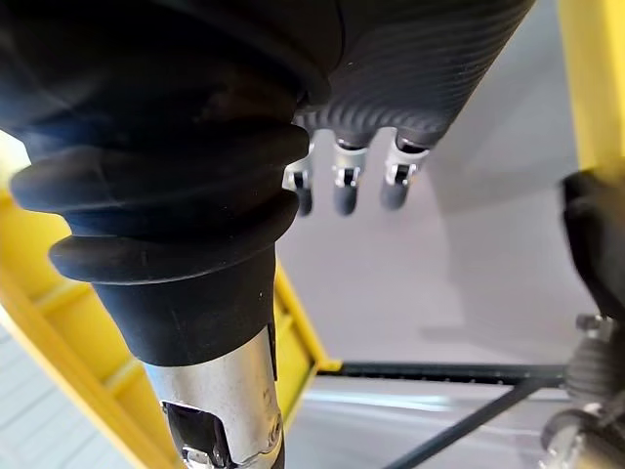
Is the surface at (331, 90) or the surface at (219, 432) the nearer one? The surface at (331, 90)
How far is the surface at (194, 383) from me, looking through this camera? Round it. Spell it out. Nine centimetres
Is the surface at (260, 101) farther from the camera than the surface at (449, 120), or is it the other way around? The surface at (449, 120)
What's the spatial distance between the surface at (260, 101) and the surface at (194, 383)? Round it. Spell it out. Nine centimetres
